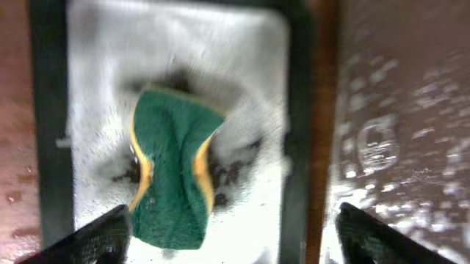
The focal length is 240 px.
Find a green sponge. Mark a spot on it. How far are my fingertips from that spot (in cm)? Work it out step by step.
Where the fingertips would meet: at (234, 217), depth ≈ 9.5 cm
Green sponge: at (175, 122), depth ≈ 17.1 cm
Forward = object depth − fingertip depth = 17.1 − 9.5 = 7.6 cm
Right of the fingertips ≈ -4.3 cm
Down from the fingertips ≈ -4.1 cm
Total distance = √(forward² + right² + down²) = √(7.6² + (-4.3)² + (-4.1)²) = 9.6 cm
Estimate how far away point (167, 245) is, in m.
0.174
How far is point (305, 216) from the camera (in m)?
0.238
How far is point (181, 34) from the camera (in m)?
0.195
